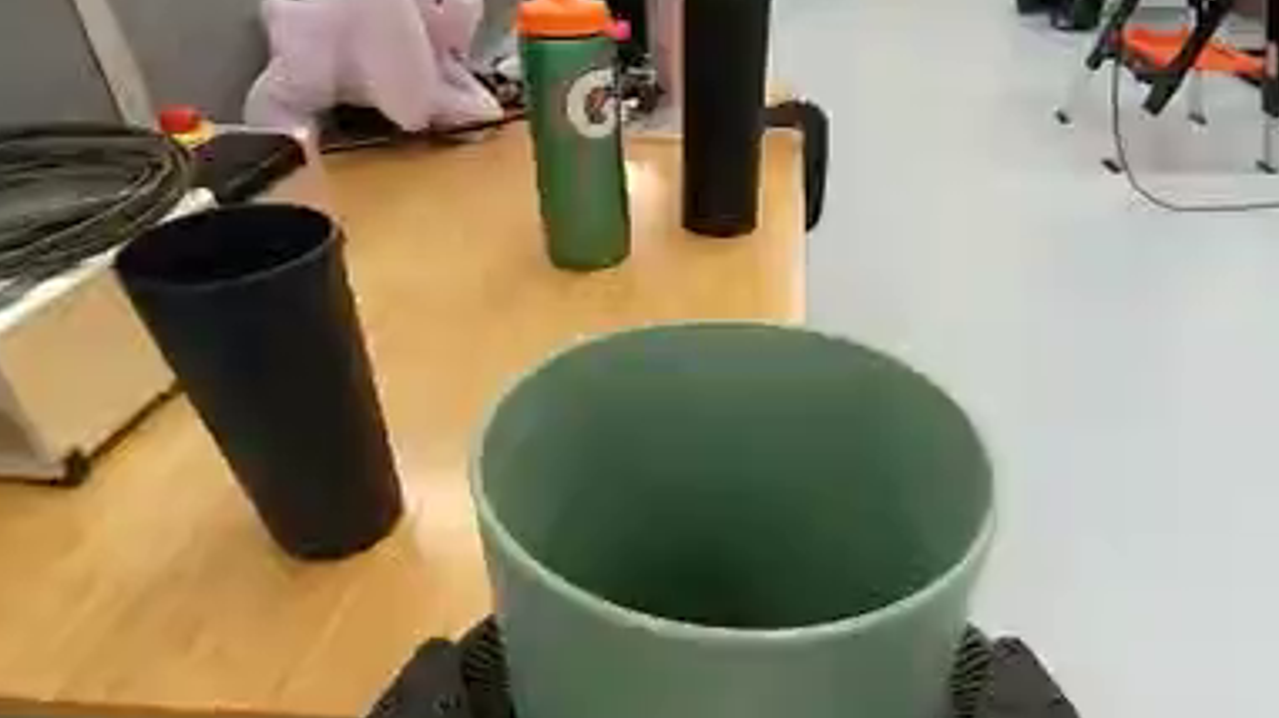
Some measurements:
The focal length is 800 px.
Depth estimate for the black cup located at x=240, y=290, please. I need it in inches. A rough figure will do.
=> 13
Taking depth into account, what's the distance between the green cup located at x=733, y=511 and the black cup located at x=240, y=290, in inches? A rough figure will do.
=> 10
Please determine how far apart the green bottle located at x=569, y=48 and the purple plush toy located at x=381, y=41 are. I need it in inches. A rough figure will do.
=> 15
